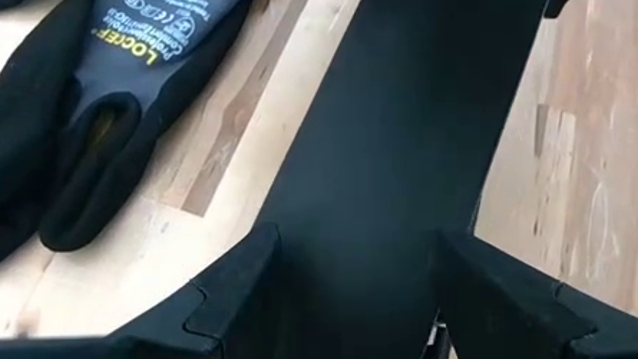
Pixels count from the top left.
Q1. Distance of the spot at pixel <89, 26> from the lens?
A) 299 mm
B) 128 mm
C) 196 mm
D) 456 mm
A1. C)

Q2. how far is it the spot at pixel <89, 26> to the spot at pixel <111, 305>
A) 117 mm
B) 226 mm
A2. A)

Q3. i need the depth for the spot at pixel <313, 325>
A) 97 mm
B) 53 mm
A3. A)

Q4. What distance separates the spot at pixel <178, 282> from the camera?
A) 363 mm
B) 168 mm
C) 783 mm
A4. B)

Q5. Can you estimate how far the spot at pixel <508, 84> is from the spot at pixel <178, 282>?
A) 127 mm
B) 240 mm
A5. A)

Q6. Estimate the camera's range to the spot at pixel <508, 84>.
A) 62 mm
B) 112 mm
C) 34 mm
D) 19 mm
A6. B)

Q7. What's the difference between how far the spot at pixel <529, 102> is and how far the spot at pixel <111, 305> is from the camera?
A) 87 mm
B) 21 mm
C) 10 mm
D) 43 mm
A7. D)

Q8. Is the spot at pixel <205, 121> at less than 300 mm from the camera?
A) No
B) Yes
A8. B)

